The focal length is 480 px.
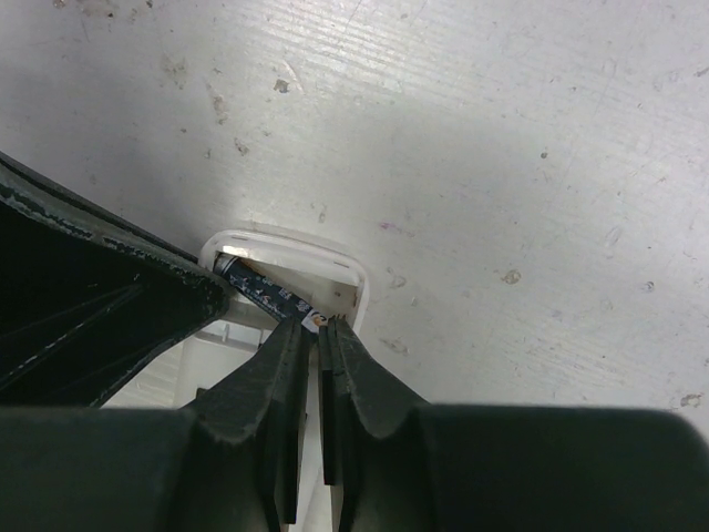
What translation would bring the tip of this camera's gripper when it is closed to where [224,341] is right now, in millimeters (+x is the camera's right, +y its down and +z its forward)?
(-32, 9, 18)

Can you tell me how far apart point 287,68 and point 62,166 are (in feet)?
0.265

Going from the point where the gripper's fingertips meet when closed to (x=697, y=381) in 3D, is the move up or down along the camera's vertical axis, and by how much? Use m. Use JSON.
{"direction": "down", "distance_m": 0.021}

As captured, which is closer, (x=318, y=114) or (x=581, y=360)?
(x=318, y=114)

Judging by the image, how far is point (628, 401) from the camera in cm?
17.3

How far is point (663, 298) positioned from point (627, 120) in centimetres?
5.9

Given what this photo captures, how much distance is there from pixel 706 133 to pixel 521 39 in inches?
2.42

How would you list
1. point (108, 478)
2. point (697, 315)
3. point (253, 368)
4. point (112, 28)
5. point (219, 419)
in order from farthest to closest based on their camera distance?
point (697, 315) → point (112, 28) → point (253, 368) → point (219, 419) → point (108, 478)

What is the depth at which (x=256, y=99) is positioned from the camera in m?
0.145

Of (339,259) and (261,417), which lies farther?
(339,259)

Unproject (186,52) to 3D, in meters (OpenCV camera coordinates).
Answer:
(-0.051, -0.064, 0.141)

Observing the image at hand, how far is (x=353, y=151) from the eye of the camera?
0.149m

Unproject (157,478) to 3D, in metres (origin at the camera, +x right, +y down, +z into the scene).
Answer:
(-0.014, 0.015, 0.033)

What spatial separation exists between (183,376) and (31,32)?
0.401 ft

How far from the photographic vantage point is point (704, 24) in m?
0.139

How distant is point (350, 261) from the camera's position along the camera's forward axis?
159 mm

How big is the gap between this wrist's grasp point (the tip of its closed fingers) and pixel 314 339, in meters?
0.006

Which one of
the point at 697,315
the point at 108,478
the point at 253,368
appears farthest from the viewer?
the point at 697,315

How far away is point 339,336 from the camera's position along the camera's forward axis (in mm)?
122

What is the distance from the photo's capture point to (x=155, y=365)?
17.1 cm

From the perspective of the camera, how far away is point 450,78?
14.3 cm

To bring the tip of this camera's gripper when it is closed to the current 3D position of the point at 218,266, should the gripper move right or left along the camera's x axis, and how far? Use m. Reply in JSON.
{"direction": "left", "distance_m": 0.031}

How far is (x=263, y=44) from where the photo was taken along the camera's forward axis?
140mm

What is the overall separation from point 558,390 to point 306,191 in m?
0.111

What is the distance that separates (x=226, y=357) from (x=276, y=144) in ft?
0.249

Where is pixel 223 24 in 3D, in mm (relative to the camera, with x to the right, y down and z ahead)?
(-39, -71, 138)
